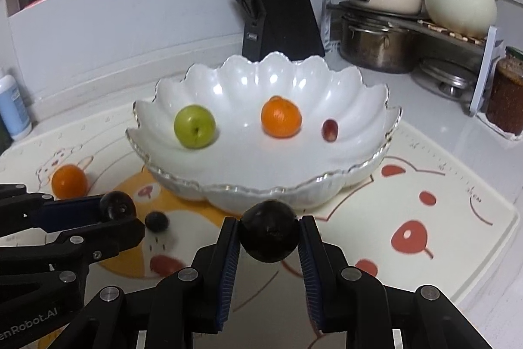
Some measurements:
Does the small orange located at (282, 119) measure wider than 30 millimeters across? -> yes
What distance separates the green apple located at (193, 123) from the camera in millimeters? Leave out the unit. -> 278
